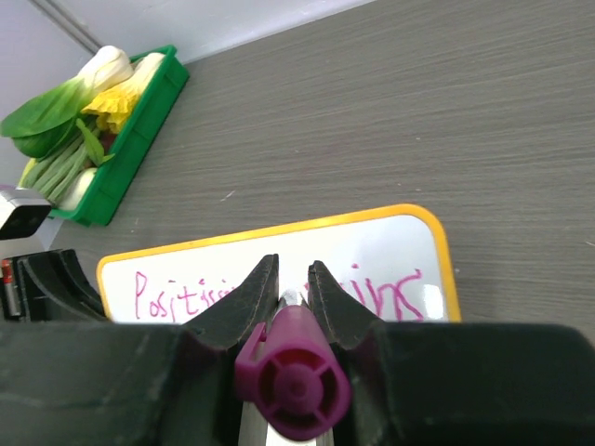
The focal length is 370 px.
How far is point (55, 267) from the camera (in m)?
0.341
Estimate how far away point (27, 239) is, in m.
0.343
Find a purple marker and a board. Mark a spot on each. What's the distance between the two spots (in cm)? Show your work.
Purple marker: at (290, 373), depth ≈ 5.8 cm
Board: at (385, 253), depth ≈ 20.0 cm
Offset in the image plane ≈ 4.9 cm
Depth offset = 20.0 − 5.8 = 14.2 cm
Distance = √(offset in the image plane² + depth offset²) = √(4.9² + 14.2²) = 15.0 cm
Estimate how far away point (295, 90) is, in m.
0.525
